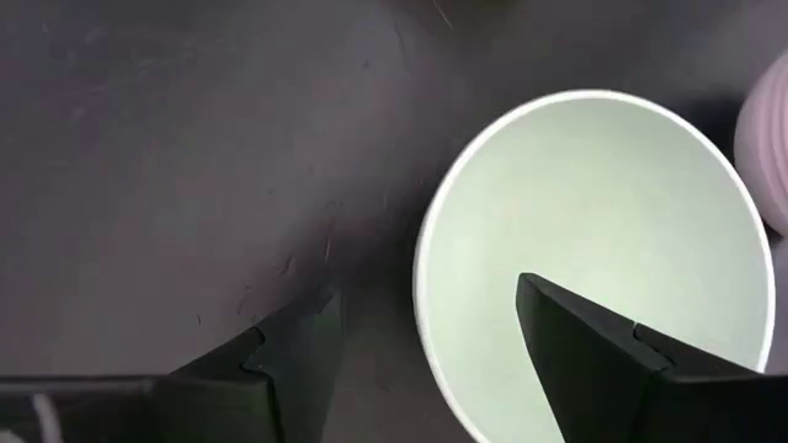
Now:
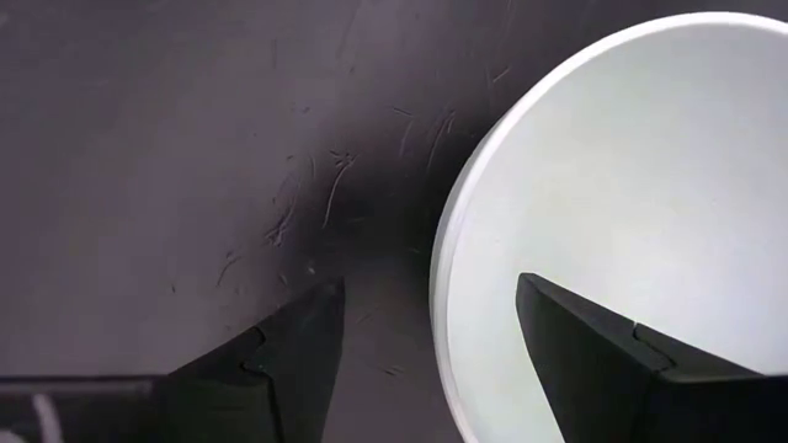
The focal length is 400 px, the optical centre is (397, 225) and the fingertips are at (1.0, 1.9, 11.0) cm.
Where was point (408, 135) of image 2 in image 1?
[388, 189]
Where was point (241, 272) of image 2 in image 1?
[258, 301]
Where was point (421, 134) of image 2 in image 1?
[399, 186]
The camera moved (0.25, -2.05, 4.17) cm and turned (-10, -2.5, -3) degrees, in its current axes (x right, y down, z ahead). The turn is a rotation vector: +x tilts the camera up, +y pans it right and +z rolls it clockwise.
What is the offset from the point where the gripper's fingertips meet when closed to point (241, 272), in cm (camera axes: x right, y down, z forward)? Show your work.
Same point in image 1: (258, 301)
Lens distortion: small
Corrected for the turn = (258, 301) rotated by (10, 2.5, 3) degrees = (277, 223)
Shift in y = 223 - 272 = -49 px
Pixels from centre = 223 - 225 = -2 px
Depth = (focal length · move down - pixels from centre · move ahead) / shift = (400 · (-2.05) - (-2) · 4.17) / (-49) = (-820 - (-8.34)) / (-49) = -811.66 / (-49) = 16.6 cm
Right of the camera = (x - centre x) · depth / focal length = (241 - 397) · 16.6 / 400 = -6.5 cm
Down from the camera = (y - centre y) · depth / focal length = (272 - 225) · 16.6 / 400 = 2.0 cm
From the fingertips = (right, down, depth) - fingertips = (-6.5, 2.0, 16.6) - (1.0, 1.9, 11.0) = (-7.5, 0.1, 5.6) cm
Is that point where the fingertips would close? no
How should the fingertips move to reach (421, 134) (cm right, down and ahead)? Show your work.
Same point in image 1: (399, 186)
Lens distortion: small
Corrected for the turn = (399, 186) rotated by (10, 2.5, 3) degrees = (421, 114)
Shift in y = 114 - 134 = -20 px
Pixels from centre = 114 - 225 = -111 px
Depth = (focal length · move down - pixels from centre · move ahead) / shift = (400 · (-2.05) - (-111) · 4.17) / (-20) = (-820 - (-462.87)) / (-20) = -357.13 / (-20) = 17.9 cm
Right of the camera = (x - centre x) · depth / focal length = (421 - 397) · 17.9 / 400 = 1.1 cm
Down from the camera = (y - centre y) · depth / focal length = (134 - 225) · 17.9 / 400 = -4.1 cm
From the fingertips = (right, down, depth) - fingertips = (1.1, -4.1, 17.9) - (1.0, 1.9, 11.0) = (0.1, -6.0, 6.9) cm
Is that point where the fingertips would close? no
